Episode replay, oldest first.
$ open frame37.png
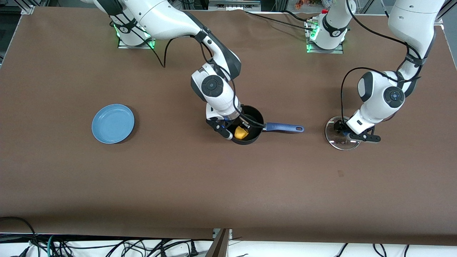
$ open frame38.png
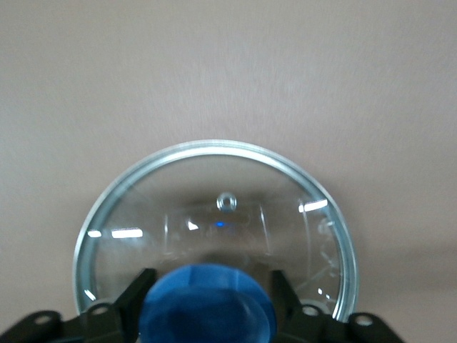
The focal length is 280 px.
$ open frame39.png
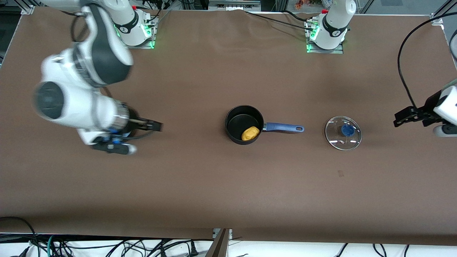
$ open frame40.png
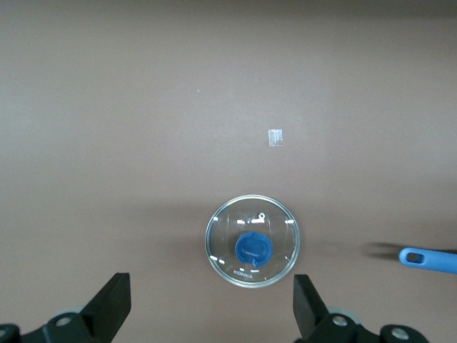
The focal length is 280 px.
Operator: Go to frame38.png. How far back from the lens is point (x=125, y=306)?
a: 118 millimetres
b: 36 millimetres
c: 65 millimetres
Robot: a
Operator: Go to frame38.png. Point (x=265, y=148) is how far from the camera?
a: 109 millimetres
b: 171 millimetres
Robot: b
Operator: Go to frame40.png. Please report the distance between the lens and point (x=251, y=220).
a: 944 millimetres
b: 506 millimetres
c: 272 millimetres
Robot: b
